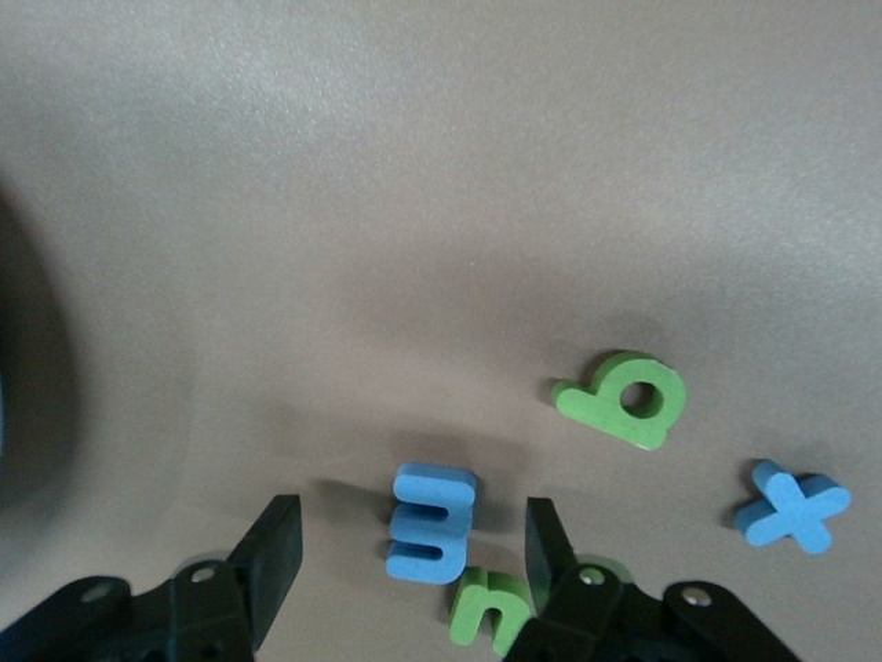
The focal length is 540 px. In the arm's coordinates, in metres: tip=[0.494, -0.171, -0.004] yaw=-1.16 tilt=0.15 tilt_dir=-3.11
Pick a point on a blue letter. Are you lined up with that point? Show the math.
Blue letter: pixel (434, 522)
Spot straight below the gripper: (411, 539)
Offset right in the picture: about 0.008 m
Offset up in the picture: about 0.008 m
Picture right, in the arm's axes = (cos(yaw), sin(yaw)) = (cos(-1.16), sin(-1.16)) = (0.399, -0.917)
Picture up, in the arm's axes = (-sin(yaw), cos(yaw)) = (0.917, 0.399)
Move = offset right * picture right + offset up * picture up = 0.008 * (0.399, -0.917) + 0.008 * (0.917, 0.399) = (0.011, -0.004) m
Target = tip + move = (0.494, -0.171) + (0.011, -0.004) = (0.505, -0.175) m
Distance to move = sqrt(0.011^2 + (-0.004)^2) = 0.012 m
Lined up (within 0.02 m)? 0.012 < 0.02, so yes
